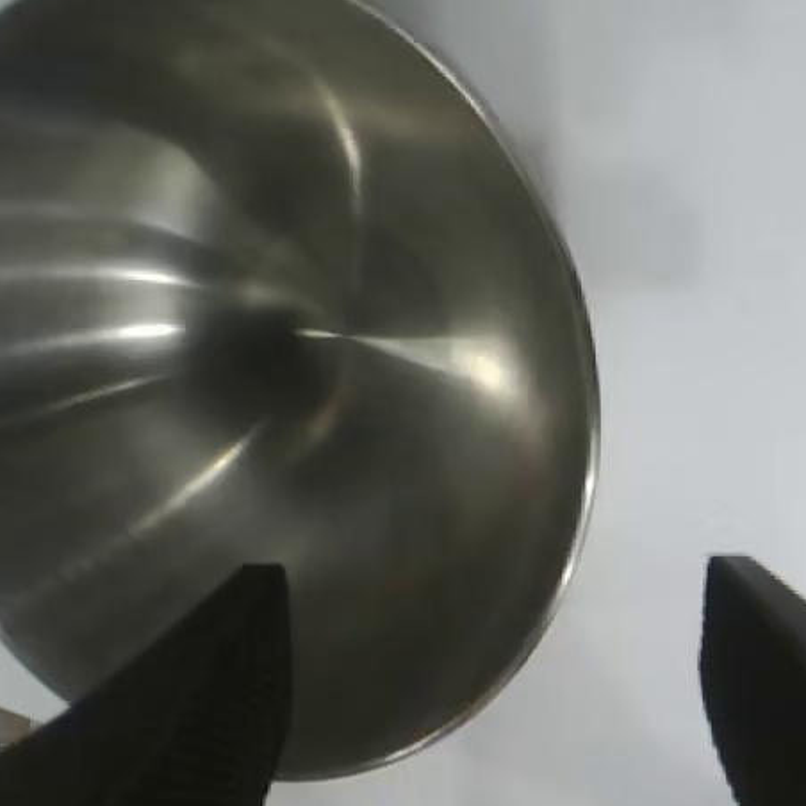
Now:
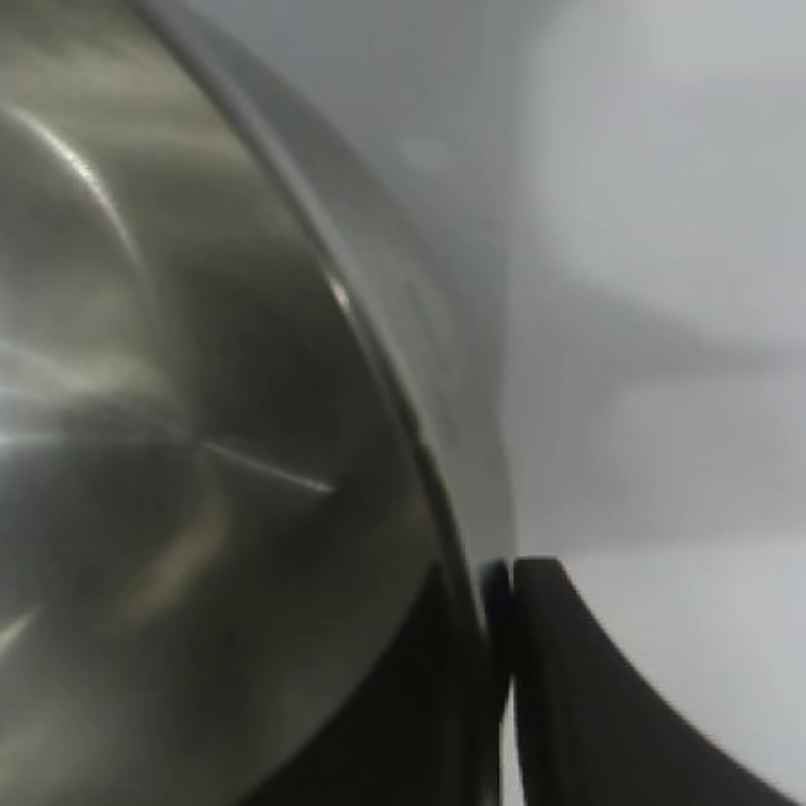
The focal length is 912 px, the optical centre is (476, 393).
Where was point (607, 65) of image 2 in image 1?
out of view
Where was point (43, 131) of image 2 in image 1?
out of view
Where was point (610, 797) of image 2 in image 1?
on the gripper
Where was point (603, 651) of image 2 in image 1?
on the gripper
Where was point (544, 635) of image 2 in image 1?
on the gripper
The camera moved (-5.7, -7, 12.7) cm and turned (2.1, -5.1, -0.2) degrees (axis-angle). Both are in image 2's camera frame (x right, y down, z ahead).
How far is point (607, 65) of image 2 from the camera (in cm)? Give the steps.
In image 1: out of view, so can't triangulate
Depth by eye ≈ 14.5 cm
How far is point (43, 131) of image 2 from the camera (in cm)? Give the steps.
In image 1: out of view, so can't triangulate
Depth by eye ≈ 16.1 cm
